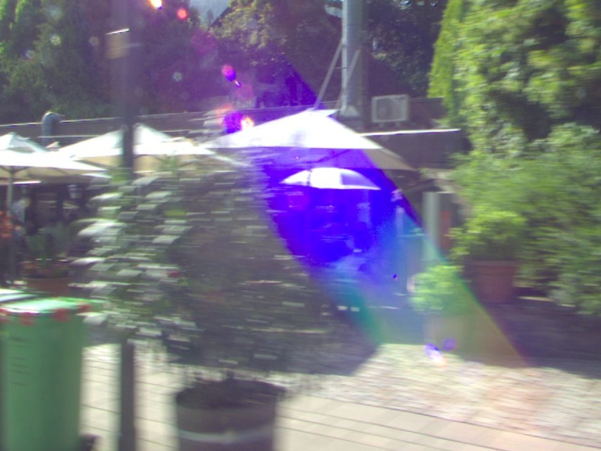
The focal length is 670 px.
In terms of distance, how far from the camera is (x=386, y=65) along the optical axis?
40.6 metres

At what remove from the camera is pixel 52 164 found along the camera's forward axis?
32.2ft

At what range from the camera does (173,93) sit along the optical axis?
130 ft

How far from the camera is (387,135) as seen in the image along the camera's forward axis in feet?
47.7

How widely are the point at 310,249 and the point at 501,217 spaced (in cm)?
408

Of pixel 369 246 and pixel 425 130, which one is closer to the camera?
pixel 369 246

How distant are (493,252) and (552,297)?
1.06m

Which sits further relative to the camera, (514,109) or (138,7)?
(514,109)

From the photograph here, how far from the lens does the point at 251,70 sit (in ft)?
155

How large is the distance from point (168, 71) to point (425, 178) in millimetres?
29491

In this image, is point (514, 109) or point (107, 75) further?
point (107, 75)

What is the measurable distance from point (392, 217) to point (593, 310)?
306 inches

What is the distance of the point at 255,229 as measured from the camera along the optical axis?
10.7 feet

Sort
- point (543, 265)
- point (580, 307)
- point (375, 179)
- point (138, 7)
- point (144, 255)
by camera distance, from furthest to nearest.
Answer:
point (375, 179) > point (543, 265) > point (580, 307) > point (138, 7) > point (144, 255)

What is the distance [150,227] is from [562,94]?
628 cm

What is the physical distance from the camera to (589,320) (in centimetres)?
641

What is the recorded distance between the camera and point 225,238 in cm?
321

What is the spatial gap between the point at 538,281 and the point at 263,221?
5183mm

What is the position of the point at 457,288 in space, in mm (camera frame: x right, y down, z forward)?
(1608, 623, 6842)

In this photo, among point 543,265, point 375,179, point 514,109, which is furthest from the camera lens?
point 375,179

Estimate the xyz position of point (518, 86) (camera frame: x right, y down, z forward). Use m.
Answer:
(3.28, -2.02, 9.92)

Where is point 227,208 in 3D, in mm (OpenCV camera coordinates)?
(-379, -90, 3566)

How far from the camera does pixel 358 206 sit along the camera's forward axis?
14378mm
